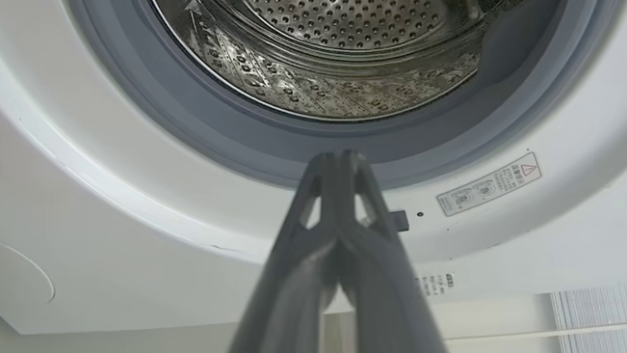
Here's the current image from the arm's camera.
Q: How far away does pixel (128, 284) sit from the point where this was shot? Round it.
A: 18 inches
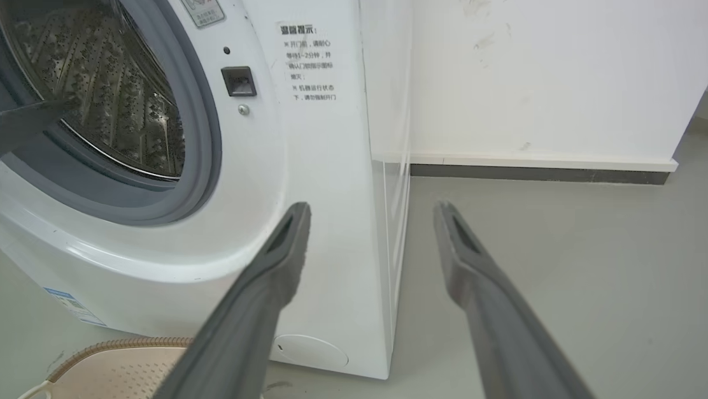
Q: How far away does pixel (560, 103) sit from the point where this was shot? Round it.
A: 29 inches
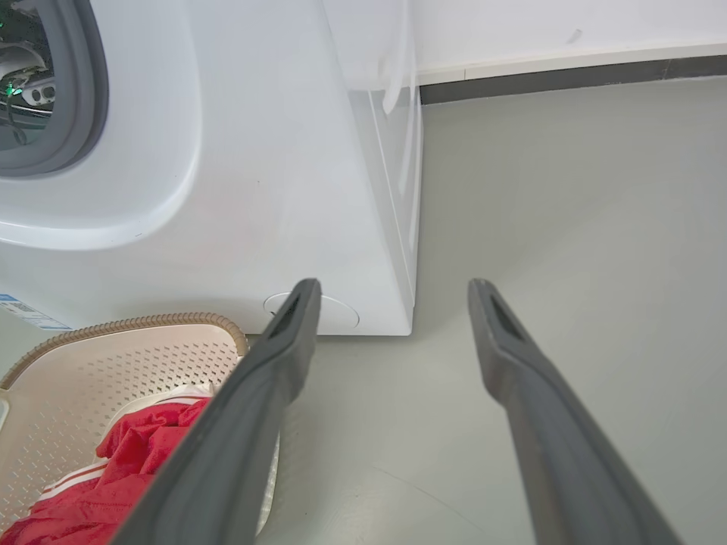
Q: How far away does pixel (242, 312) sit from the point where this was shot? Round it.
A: 18 inches
